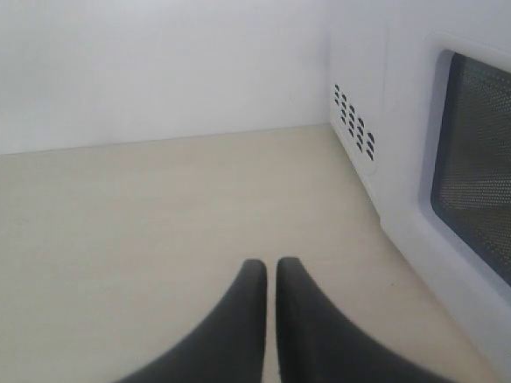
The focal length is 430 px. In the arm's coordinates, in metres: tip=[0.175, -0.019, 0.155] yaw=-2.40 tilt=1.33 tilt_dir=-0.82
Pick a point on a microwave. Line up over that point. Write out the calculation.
Microwave: at (442, 87)
Where the gripper would land: below the image
Offset right in the image ≈ 0.117 m
Offset up in the image ≈ 0.209 m
Image right, in the arm's axes = (cos(yaw), sin(yaw)) = (cos(-2.40), sin(-2.40)) = (-0.737, -0.675)
Image up, in the arm's axes = (-sin(yaw), cos(yaw)) = (0.675, -0.737)
Move = offset right × image right + offset up × image up = 0.117 × (-0.737, -0.675) + 0.209 × (0.675, -0.737) = (0.055, -0.233) m
Target = tip + move = (0.175, -0.019) + (0.055, -0.233) = (0.230, -0.252) m
Length of the move = √(0.055² + (-0.233)²) = 0.239 m
Lined up before moving (within 0.02 m)? 0.239 ≥ 0.02, so no
